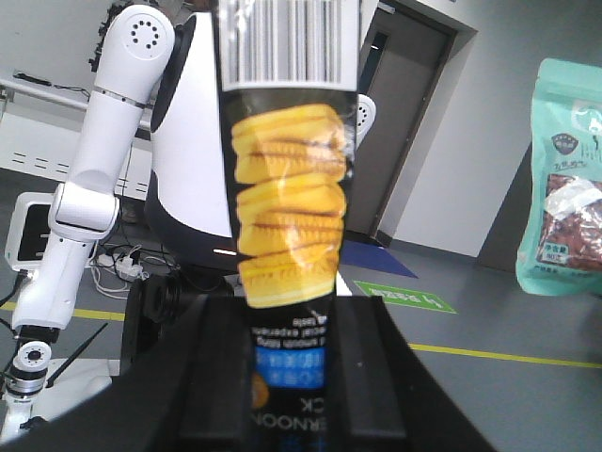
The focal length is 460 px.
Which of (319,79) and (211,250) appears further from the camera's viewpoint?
(211,250)

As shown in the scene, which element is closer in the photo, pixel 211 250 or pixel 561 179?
pixel 561 179

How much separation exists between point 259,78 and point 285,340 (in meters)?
0.051

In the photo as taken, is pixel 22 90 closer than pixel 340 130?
No

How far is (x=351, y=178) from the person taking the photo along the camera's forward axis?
9.4cm

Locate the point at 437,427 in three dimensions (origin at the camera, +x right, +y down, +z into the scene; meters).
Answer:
(0.023, 0.034, 0.073)

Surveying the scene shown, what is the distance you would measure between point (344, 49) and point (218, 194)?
0.678 metres

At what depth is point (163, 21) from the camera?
713 millimetres

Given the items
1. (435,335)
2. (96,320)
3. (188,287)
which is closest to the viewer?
(188,287)

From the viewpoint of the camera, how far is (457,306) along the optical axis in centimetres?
347.7

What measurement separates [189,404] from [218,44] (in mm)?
64

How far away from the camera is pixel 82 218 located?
73.8cm

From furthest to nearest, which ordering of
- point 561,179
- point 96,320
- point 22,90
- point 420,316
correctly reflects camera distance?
1. point 420,316
2. point 22,90
3. point 96,320
4. point 561,179

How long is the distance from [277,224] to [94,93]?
725mm

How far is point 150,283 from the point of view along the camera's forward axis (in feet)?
3.073

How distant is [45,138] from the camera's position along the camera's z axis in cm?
217.1

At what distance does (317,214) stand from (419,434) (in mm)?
40

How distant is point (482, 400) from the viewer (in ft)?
7.339

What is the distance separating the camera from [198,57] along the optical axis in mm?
729

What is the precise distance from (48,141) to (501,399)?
248.4 centimetres

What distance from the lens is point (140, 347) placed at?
994 mm

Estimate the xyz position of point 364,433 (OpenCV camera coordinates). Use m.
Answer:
(0.011, 0.035, 0.073)

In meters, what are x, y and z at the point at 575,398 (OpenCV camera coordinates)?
(1.543, 1.049, 2.557)
